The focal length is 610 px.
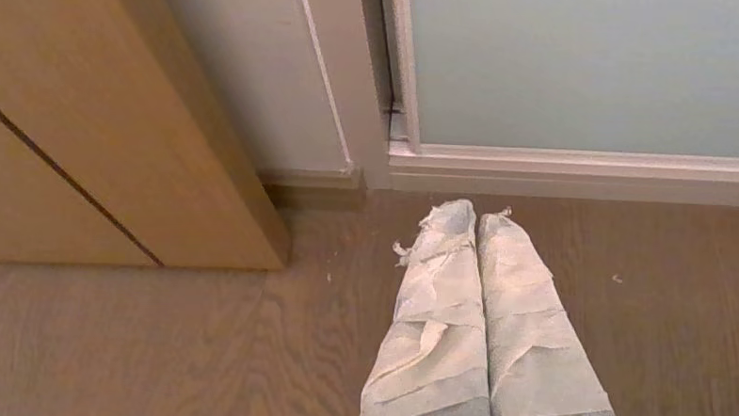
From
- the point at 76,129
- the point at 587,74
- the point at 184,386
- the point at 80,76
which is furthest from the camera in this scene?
the point at 184,386

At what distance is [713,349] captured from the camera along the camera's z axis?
691mm

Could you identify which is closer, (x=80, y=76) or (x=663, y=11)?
(x=80, y=76)

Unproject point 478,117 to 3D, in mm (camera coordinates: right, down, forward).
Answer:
(127, -103, 705)

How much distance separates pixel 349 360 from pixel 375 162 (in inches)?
9.86

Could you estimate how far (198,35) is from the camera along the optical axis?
0.577 metres

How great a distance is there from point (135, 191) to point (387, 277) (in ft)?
1.041

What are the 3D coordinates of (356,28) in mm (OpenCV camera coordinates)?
(-11, -161, 568)

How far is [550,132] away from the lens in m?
0.721

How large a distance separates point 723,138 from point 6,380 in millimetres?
914

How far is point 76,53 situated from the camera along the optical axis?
1.416 feet

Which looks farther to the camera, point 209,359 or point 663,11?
point 209,359

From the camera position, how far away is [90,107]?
1.593 feet

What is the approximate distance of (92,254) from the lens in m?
0.766

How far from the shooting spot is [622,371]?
69.0cm

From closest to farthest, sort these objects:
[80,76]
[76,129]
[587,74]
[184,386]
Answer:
[80,76]
[76,129]
[587,74]
[184,386]

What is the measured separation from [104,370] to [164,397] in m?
0.088

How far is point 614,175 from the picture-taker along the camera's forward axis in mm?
756

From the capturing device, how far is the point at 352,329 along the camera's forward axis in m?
0.751

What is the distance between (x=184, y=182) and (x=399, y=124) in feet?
1.033

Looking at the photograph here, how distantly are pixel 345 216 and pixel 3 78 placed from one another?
1.455 feet

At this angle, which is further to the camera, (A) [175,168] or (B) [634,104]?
(B) [634,104]

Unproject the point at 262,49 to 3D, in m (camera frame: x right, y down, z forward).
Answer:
(-0.099, -0.148, 0.593)
